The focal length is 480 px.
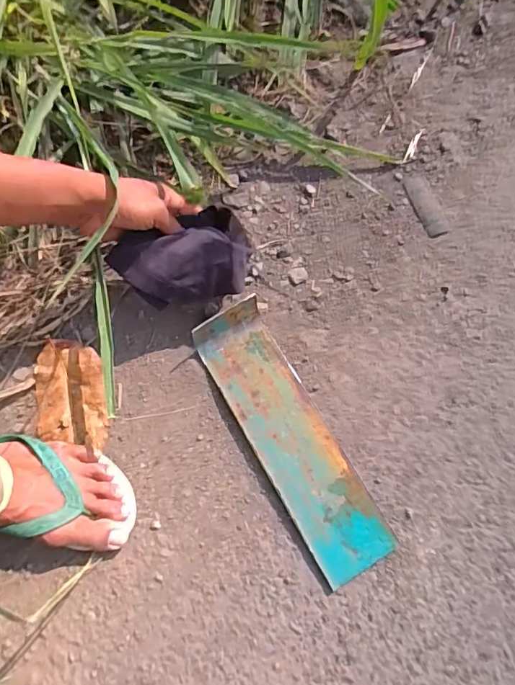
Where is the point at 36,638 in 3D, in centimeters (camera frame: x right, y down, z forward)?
(-23.2, 31.1, 50.6)

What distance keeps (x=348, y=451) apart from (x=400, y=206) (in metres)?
0.347

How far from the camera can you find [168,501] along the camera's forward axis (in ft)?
1.801

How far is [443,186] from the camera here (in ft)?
2.205

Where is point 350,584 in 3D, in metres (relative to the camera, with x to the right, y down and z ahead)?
(0.099, 0.259, 0.515)

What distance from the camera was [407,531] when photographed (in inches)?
20.93

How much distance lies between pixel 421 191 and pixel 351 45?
0.876 feet

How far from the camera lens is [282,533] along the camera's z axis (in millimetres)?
532

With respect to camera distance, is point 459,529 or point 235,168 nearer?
point 459,529

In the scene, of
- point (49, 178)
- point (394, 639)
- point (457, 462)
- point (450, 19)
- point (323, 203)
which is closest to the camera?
point (49, 178)

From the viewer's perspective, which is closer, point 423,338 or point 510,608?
point 510,608

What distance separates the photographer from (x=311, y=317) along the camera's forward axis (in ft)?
2.039

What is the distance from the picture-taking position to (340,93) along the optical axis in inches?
28.48

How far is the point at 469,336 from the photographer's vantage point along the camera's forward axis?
601mm

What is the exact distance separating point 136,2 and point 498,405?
68.0 centimetres

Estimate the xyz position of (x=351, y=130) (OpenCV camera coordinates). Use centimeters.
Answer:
(14.0, -31.6, 70.9)

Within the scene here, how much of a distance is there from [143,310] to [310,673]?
17.64 inches

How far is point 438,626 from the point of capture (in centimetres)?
50.1

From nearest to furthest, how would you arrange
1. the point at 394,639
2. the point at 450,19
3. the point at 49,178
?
the point at 49,178 → the point at 394,639 → the point at 450,19

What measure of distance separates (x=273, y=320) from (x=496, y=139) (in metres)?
0.426

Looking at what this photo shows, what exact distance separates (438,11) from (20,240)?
73.8 cm

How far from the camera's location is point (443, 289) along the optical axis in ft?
2.052

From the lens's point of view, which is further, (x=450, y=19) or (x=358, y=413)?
(x=450, y=19)
